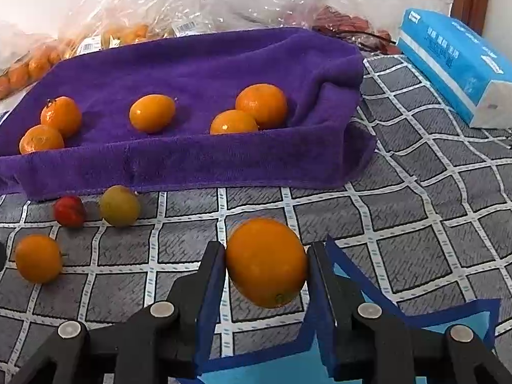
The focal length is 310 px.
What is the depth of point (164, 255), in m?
0.17
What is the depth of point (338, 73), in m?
0.24
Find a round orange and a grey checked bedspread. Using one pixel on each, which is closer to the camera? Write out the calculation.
Round orange: pixel (266, 262), depth ≈ 10.0 cm
Grey checked bedspread: pixel (487, 213), depth ≈ 17.3 cm
Depths: 10.0 < 17.3
Answer: round orange
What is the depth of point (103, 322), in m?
0.14
